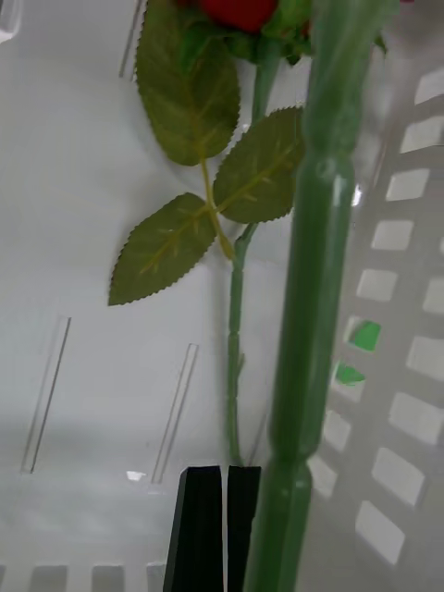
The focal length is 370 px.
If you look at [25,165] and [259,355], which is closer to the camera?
[25,165]

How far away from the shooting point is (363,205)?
19.0 cm

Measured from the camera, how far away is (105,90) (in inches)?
5.82

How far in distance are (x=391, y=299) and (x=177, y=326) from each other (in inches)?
3.96

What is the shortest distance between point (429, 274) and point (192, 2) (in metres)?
0.145

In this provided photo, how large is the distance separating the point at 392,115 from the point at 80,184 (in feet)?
0.513

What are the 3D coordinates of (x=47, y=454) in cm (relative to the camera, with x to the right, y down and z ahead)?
(-7.6, 7.0, 16.1)

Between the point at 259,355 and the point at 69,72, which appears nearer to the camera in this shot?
the point at 69,72

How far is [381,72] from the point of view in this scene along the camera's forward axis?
0.179 metres

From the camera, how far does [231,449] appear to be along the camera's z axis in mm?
185

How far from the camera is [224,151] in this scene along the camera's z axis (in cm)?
15.9

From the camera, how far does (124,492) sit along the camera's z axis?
0.570 ft

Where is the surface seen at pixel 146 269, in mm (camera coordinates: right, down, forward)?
(-31, -12, 159)

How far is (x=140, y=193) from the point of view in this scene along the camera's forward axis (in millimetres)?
157

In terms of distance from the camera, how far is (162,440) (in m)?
0.175

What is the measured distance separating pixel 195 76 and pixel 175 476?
182mm

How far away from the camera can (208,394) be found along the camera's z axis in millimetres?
178

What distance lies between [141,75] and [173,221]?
0.196ft

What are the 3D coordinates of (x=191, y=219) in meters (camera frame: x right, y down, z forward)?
(-0.011, -0.034, 0.159)

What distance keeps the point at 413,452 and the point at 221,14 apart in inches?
7.35
